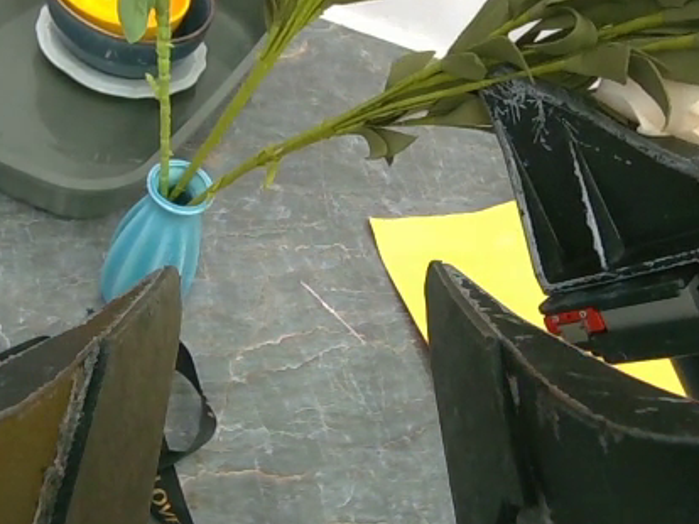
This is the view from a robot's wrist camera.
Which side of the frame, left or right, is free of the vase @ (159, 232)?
right
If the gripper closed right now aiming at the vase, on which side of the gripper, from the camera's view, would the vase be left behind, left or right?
left
